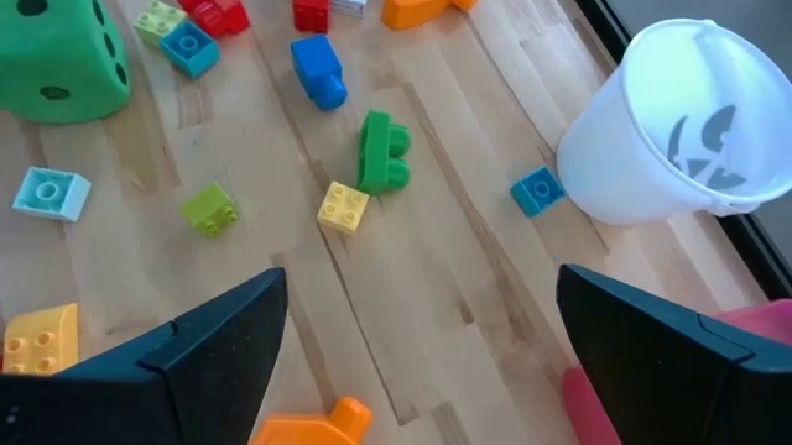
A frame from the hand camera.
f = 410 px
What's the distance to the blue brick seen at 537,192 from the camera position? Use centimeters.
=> The range from the camera to the blue brick seen at 537,192 is 34.5 cm.
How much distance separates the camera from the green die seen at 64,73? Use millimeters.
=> The distance from the camera to the green die seen at 64,73 is 277 mm.
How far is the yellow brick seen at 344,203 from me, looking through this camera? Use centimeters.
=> Relative to the camera, the yellow brick seen at 344,203 sits at a depth of 31.7 cm.
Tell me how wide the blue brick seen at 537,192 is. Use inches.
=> The blue brick seen at 537,192 has a width of 1.5 in.
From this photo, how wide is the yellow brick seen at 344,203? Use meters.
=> In reality, the yellow brick seen at 344,203 is 0.032 m wide.
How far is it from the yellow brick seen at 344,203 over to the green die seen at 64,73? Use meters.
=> Going straight from the yellow brick seen at 344,203 to the green die seen at 64,73 covers 0.212 m.
